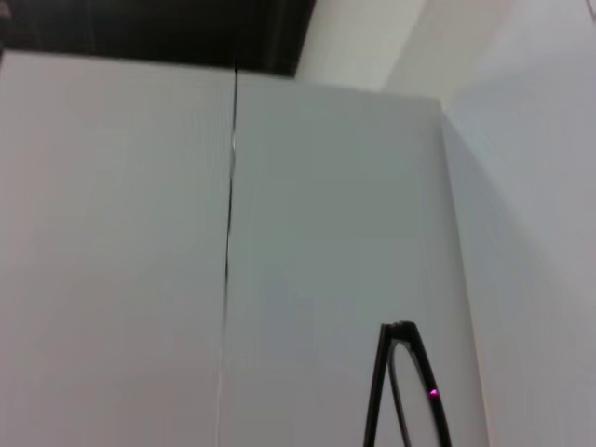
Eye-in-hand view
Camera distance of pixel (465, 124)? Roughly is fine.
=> Around 85 centimeters.
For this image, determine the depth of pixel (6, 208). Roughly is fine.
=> 74 centimeters or so.
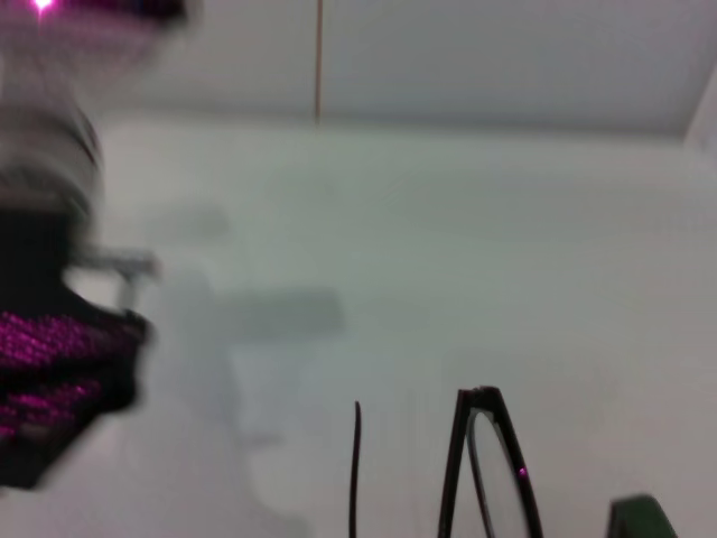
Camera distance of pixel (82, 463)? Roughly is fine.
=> Around 35 centimeters.
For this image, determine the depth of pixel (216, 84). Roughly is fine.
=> 72 centimeters or so.
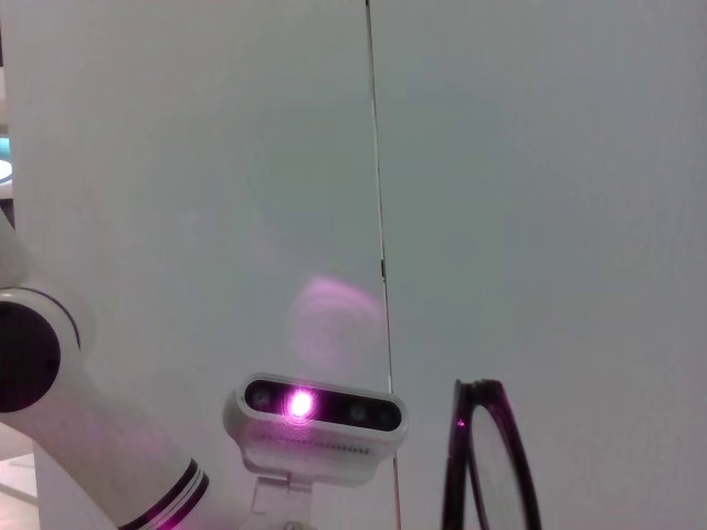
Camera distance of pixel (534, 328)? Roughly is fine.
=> Around 78 centimeters.
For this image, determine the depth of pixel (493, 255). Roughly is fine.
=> 78 centimeters or so.
